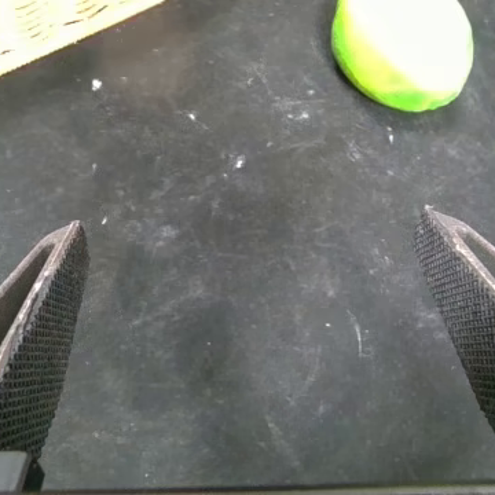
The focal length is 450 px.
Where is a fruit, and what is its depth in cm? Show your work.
Position in the image: (403, 51)
Endpoints: (333, 56), (473, 56)
Size in the image = 473 − 333 = 140 px
Physical size ≈ 7.5 cm
Depth = focal length × physical size / size in the image = 450 × 7.5 / 140 = 24.1 cm
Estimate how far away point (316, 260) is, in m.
0.247
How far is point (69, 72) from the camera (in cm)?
24.8
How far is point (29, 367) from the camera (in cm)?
8.7
